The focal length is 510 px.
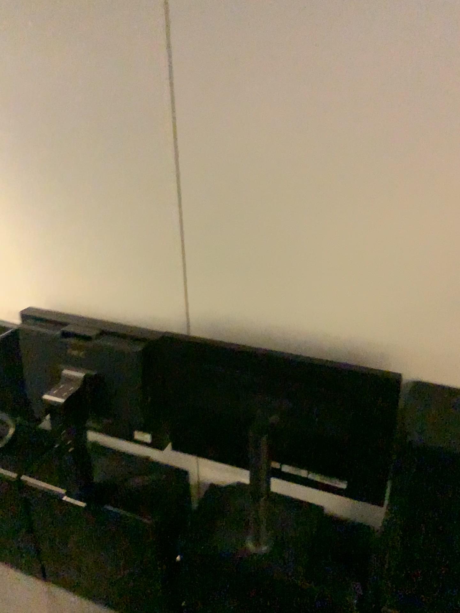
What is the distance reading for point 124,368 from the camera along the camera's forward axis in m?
1.29

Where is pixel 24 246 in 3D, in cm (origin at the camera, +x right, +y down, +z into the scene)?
(-58, -15, 145)

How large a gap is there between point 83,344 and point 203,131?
628 millimetres

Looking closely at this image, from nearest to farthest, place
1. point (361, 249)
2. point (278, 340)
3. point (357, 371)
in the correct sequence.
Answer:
point (361, 249) < point (357, 371) < point (278, 340)

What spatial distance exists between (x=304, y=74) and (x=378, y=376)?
24.9 inches

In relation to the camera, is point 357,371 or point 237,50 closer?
point 237,50

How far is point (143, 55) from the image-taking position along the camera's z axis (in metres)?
1.06

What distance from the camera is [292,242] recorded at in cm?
110

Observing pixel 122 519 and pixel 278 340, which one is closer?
pixel 278 340

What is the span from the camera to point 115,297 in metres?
1.38

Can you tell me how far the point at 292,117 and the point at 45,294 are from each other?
2.92 feet

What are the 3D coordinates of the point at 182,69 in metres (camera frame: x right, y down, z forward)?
(-0.09, -0.47, 1.03)

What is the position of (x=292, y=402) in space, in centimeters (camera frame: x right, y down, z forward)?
(14, 23, 113)

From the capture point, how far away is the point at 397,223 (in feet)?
3.25

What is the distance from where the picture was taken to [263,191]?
1075mm

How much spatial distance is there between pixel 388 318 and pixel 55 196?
0.88m

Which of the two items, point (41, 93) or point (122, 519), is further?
point (122, 519)

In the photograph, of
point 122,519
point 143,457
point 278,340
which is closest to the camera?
point 278,340

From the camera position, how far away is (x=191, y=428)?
1.32m

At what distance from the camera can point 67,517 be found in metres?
1.60

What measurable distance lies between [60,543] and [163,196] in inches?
48.2

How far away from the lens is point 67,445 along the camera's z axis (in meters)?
1.60

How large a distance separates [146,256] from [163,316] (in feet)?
0.53
